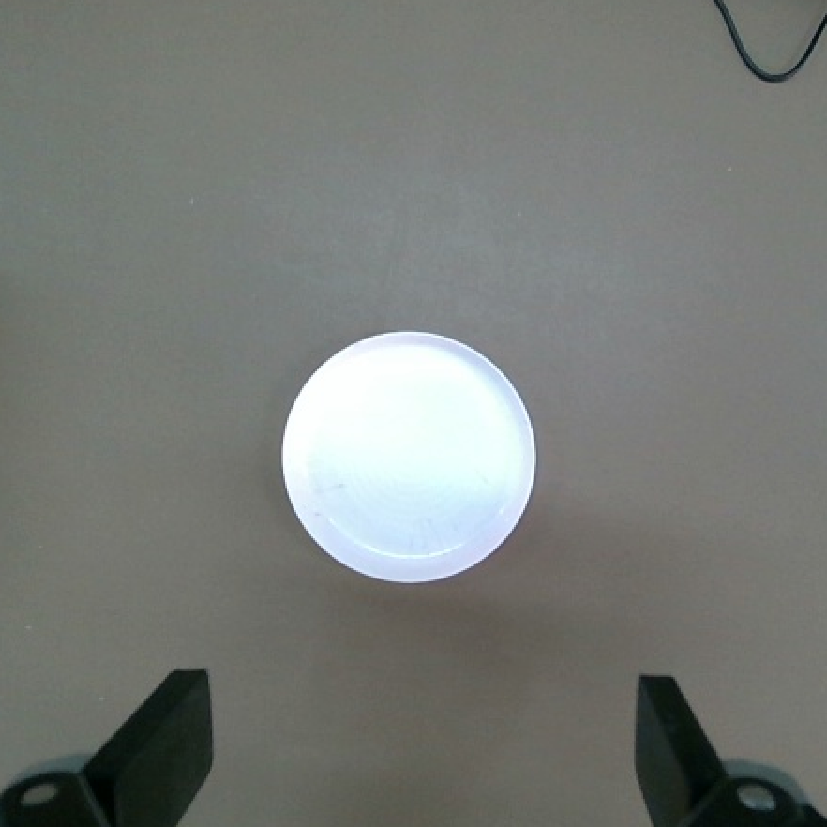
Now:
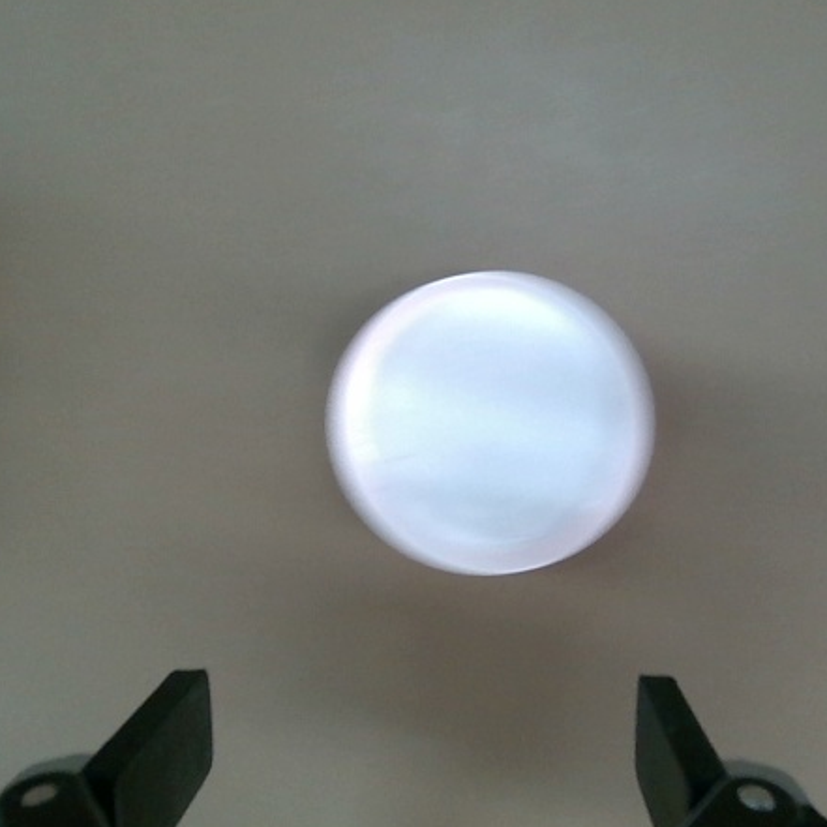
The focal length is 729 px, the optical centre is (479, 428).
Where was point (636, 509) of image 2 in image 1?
[531, 522]
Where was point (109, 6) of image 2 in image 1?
[108, 132]
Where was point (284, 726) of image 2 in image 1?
[228, 742]
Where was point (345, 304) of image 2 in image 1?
[292, 360]
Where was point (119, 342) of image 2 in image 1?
[95, 394]
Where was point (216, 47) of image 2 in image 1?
[193, 163]
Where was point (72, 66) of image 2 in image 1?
[73, 175]
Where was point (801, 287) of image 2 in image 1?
[645, 341]
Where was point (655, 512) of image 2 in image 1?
[547, 524]
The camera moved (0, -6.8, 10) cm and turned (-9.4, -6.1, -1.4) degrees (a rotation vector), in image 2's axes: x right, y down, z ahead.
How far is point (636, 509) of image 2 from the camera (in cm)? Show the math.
Same point in image 1: (531, 522)
Lens distortion: small
With the camera's turn undone = (531, 522) rotated by (9.4, 6.1, 1.4) degrees = (608, 404)
Disparity in y = 404 - 509 = -105 px
Pixels from centre = 404 - 428 = -24 px
Depth = (focal length * move down - pixels from centre * move ahead) / disparity = (729 * (-6.8) - (-24) * 10) / (-105) = (-4957.2 - (-240)) / (-105) = -4717.2 / (-105) = 44.9 cm
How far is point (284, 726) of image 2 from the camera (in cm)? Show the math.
Same point in image 1: (228, 742)
Lens distortion: small
With the camera's turn undone = (228, 742) rotated by (9.4, 6.1, 1.4) degrees = (317, 597)
Disparity in y = 597 - 726 = -129 px
Pixels from centre = 597 - 428 = 169 px
Depth = (focal length * move down - pixels from centre * move ahead) / disparity = (729 * (-6.8) - 169 * 10) / (-129) = (-4957.2 - 1690) / (-129) = -6647.2 / (-129) = 51.5 cm
